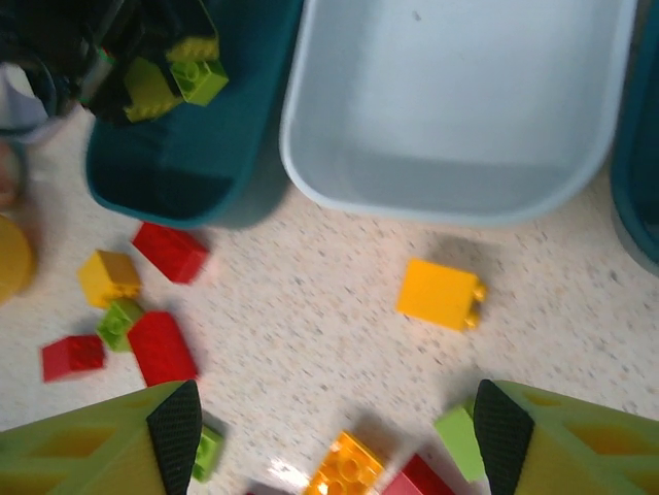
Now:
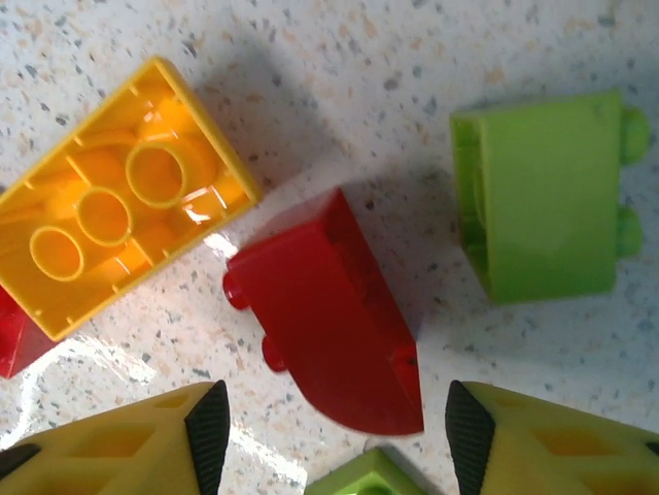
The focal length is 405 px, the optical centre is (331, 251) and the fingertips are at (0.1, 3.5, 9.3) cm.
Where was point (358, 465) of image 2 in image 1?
out of view
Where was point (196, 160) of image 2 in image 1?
[360, 458]
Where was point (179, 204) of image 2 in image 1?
[358, 478]
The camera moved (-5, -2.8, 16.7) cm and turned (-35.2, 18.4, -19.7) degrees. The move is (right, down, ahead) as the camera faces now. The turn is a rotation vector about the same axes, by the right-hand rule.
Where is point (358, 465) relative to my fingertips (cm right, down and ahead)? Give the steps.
Match in image 1: out of view, so can't triangulate
Depth by eye: about 12.0 cm
Right of the camera = (x - centre x) * depth / focal length = (358 - 331) * 12.0 / 405 = 0.8 cm
Down from the camera = (y - centre y) * depth / focal length = (465 - 251) * 12.0 / 405 = 6.3 cm
Offset = (right, down, depth) - fingertips = (0.8, 6.3, 12.0) - (0.1, 3.5, 9.3) = (0.7, 2.8, 2.7) cm
Would closing now pinch that exact spot? no
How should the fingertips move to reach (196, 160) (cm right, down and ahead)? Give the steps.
Match in image 1: (360, 458)
Lens distortion: small, but there's too little parallax to triangulate reliably
Depth by eye: about 8.1 cm
Right of the camera = (x - centre x) * depth / focal length = (196 - 331) * 8.1 / 405 = -2.7 cm
Down from the camera = (y - centre y) * depth / focal length = (160 - 251) * 8.1 / 405 = -1.8 cm
Offset = (right, down, depth) - fingertips = (-2.7, -1.8, 8.1) - (0.1, 3.5, 9.3) = (-2.8, -5.3, -1.2) cm
Would closing now pinch that exact spot? no
